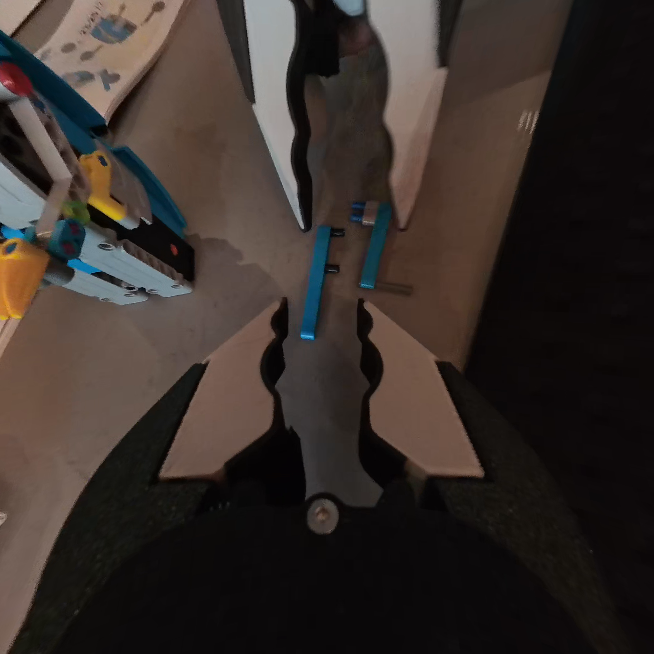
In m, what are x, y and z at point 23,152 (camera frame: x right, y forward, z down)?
(-0.104, 0.099, -0.060)

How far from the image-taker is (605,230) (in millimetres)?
137

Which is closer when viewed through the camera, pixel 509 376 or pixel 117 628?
pixel 117 628

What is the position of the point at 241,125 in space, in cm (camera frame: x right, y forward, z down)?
(-6.4, 21.7, -15.0)

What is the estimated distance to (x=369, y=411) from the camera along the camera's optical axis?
0.077m

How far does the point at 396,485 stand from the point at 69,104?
0.605 feet

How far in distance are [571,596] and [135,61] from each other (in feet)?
1.273

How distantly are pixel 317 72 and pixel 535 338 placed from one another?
7.14 inches

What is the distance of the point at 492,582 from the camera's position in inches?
1.72

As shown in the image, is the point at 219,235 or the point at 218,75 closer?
the point at 219,235

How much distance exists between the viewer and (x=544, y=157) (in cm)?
16.0

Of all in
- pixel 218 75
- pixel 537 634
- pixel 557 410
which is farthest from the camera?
pixel 218 75

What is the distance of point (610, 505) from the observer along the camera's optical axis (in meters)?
0.111

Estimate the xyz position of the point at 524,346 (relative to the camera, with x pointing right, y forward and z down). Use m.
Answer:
(0.090, 0.132, 0.009)

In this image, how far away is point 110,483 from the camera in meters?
0.060

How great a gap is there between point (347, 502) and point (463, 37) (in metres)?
0.308

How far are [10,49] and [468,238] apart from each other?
0.676ft

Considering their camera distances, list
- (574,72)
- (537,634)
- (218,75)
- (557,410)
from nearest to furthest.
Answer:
(537,634)
(557,410)
(574,72)
(218,75)

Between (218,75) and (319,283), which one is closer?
(319,283)

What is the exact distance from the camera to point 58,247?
0.094 meters

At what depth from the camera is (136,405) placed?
17.5 centimetres

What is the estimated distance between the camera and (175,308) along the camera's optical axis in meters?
0.188

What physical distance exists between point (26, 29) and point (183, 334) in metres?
0.388
